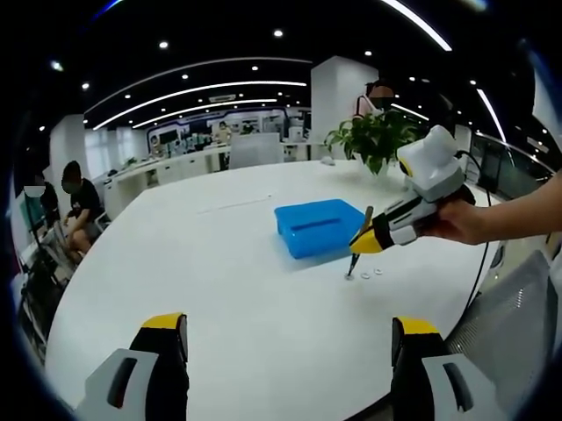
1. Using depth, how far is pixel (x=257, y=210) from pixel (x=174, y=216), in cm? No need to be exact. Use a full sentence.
The 3D distance between pixel (x=257, y=210) and pixel (x=174, y=216) comes to 28cm.
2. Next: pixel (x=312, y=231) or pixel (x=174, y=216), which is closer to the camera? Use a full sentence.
In the depth comparison of pixel (x=312, y=231) and pixel (x=174, y=216), the closer one is pixel (x=312, y=231).
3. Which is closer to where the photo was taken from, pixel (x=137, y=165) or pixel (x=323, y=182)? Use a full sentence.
Of pixel (x=323, y=182) and pixel (x=137, y=165), the one nearer the lens is pixel (x=323, y=182).
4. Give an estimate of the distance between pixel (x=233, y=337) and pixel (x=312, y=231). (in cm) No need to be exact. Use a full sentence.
The distance of pixel (x=233, y=337) from pixel (x=312, y=231) is about 27cm.
